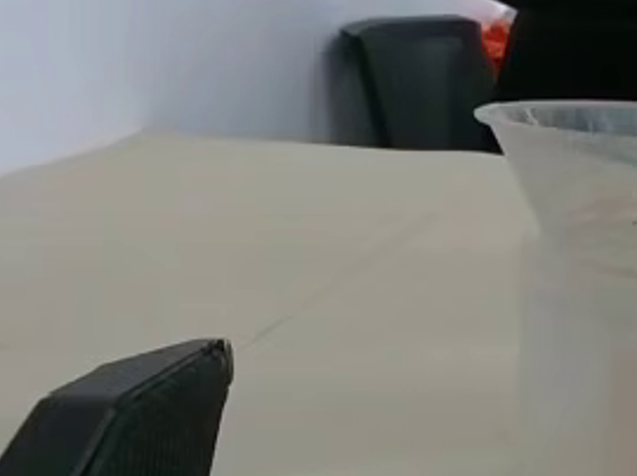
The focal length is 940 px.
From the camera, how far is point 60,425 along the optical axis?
0.244 feet

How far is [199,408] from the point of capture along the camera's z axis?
0.094m

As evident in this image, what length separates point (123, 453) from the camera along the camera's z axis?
0.074m

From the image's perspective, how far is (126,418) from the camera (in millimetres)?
76

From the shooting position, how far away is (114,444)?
0.073 m

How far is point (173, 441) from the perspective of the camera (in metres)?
0.086

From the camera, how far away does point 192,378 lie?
0.303 feet
